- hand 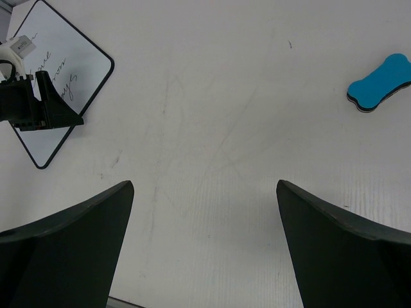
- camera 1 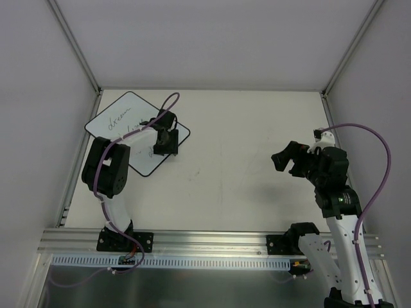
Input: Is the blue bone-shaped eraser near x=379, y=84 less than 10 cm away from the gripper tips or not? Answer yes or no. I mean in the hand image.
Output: No
